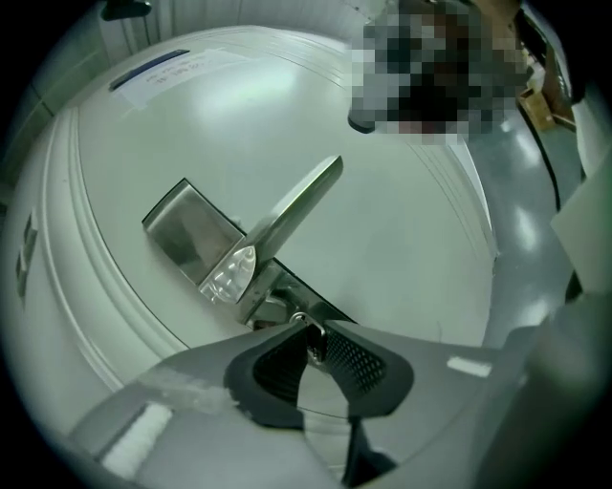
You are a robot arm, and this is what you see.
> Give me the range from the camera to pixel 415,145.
27.1 centimeters
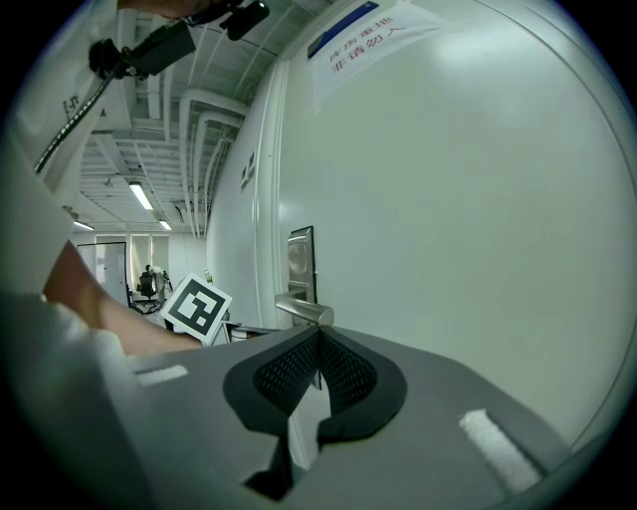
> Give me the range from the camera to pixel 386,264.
16.4 centimeters
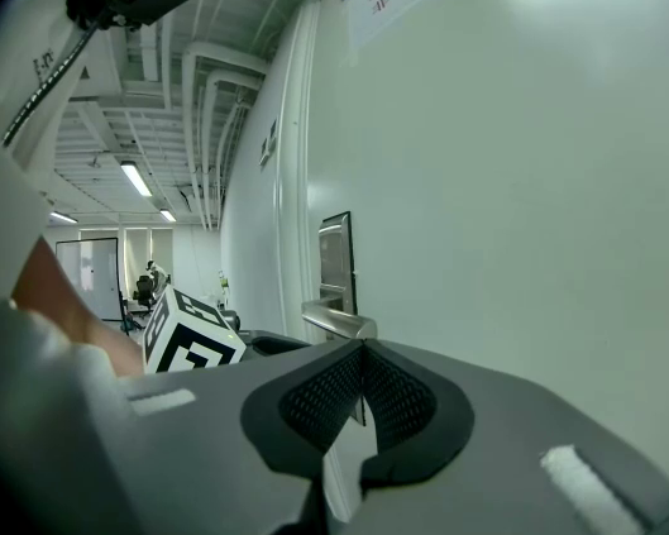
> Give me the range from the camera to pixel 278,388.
6.2 centimeters
